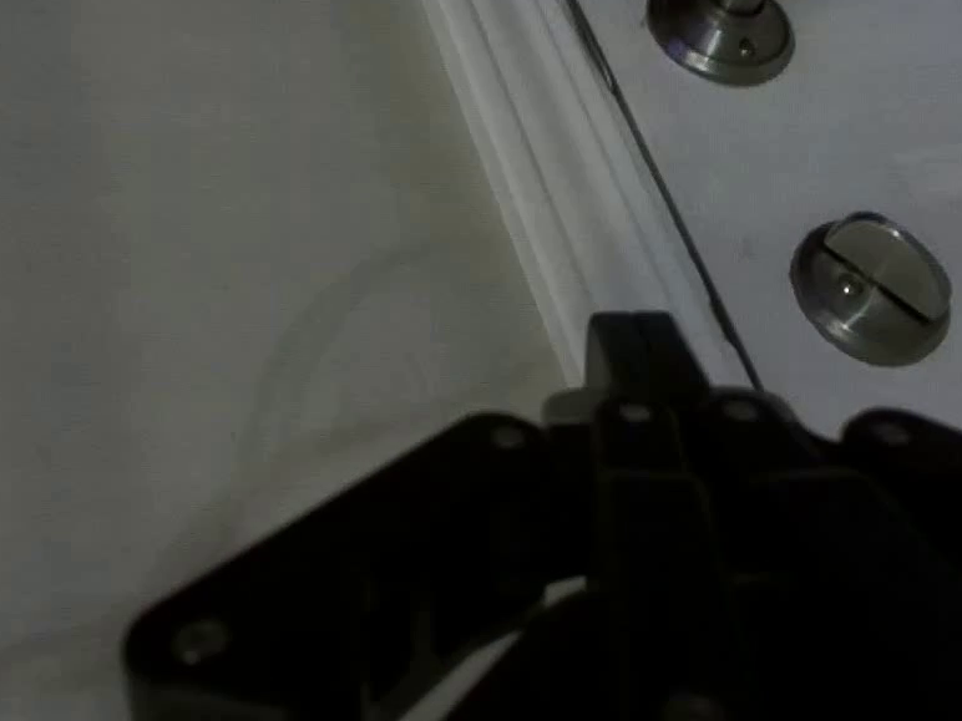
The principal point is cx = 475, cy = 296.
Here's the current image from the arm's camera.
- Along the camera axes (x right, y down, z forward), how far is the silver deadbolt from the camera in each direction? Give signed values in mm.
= (150, -3, 347)
